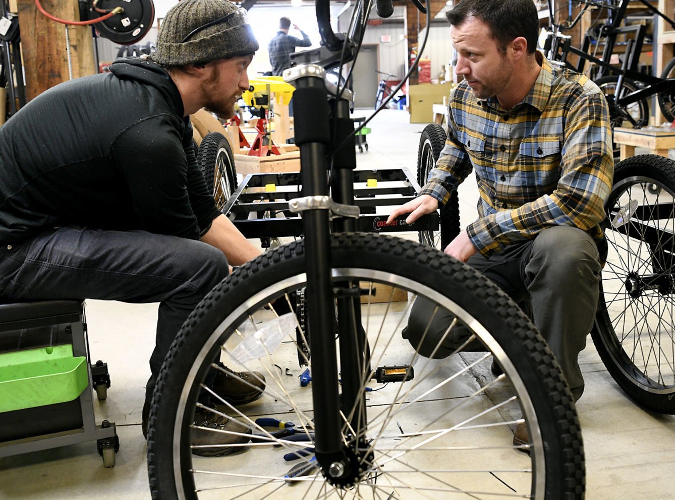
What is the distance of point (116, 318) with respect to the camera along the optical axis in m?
2.79

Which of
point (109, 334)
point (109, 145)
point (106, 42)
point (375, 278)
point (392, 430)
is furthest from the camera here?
point (106, 42)

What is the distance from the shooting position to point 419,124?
12.3m

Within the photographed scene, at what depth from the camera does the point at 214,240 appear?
71.7 inches

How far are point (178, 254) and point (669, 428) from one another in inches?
50.5

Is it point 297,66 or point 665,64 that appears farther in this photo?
point 665,64

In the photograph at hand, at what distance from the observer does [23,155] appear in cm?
154

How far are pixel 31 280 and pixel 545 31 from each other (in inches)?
224

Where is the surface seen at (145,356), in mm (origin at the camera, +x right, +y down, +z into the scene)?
(-663, 367, 2376)

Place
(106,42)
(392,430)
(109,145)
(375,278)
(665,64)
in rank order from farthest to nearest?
(106,42)
(665,64)
(392,430)
(109,145)
(375,278)

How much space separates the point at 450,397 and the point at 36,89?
257 cm

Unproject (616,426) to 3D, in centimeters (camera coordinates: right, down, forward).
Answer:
(71, 45, 177)

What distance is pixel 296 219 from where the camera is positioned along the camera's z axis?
2230 millimetres

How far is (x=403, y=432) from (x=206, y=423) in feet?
1.66

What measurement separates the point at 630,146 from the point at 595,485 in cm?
388

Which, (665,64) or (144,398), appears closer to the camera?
(144,398)

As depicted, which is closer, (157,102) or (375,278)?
(375,278)

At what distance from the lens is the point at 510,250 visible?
1798mm

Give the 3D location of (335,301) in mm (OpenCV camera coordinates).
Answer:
(-4, 78, 1052)

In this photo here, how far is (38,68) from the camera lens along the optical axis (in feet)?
11.0

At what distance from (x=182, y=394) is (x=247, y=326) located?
30 centimetres

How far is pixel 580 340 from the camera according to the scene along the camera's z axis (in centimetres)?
162

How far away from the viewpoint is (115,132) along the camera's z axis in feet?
4.92
